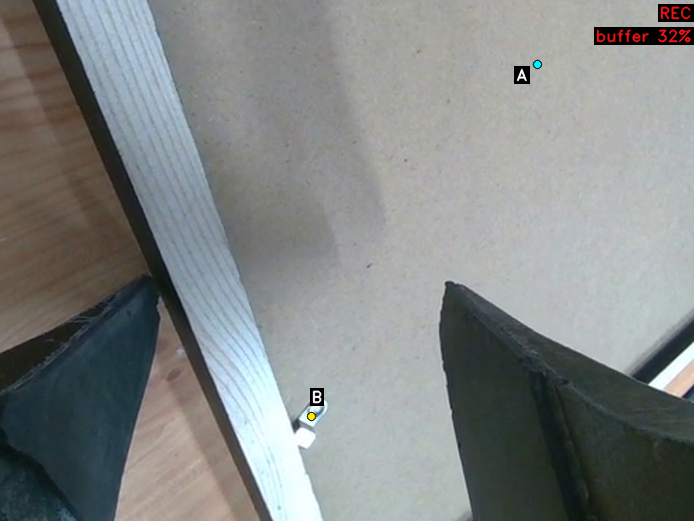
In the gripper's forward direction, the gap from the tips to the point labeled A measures eight centimetres.
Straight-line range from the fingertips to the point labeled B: six centimetres.
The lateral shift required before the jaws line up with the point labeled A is eight centimetres to the right.
